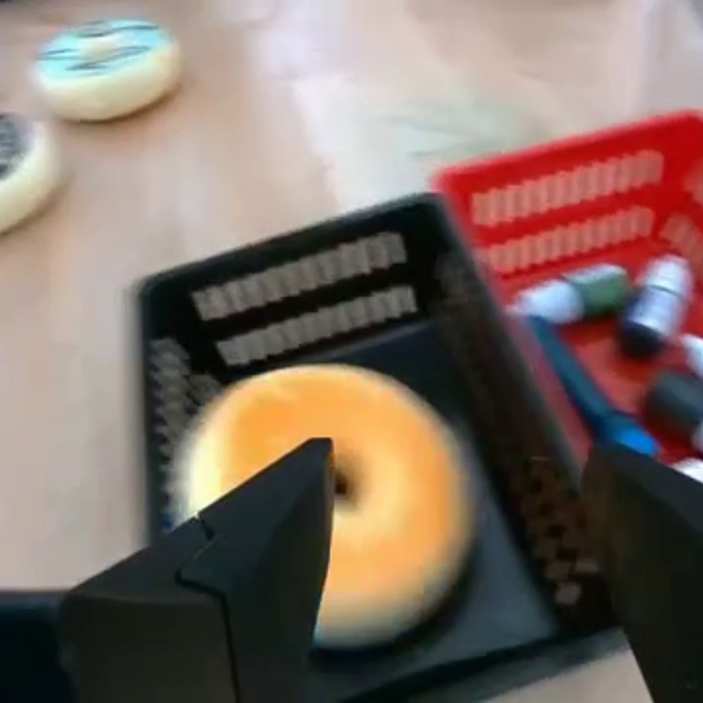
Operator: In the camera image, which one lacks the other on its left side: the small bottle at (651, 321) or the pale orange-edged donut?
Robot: the pale orange-edged donut
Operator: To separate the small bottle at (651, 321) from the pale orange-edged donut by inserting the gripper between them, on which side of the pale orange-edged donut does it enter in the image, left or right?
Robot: right
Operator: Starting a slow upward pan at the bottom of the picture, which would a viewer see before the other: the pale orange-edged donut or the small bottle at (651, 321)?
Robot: the pale orange-edged donut
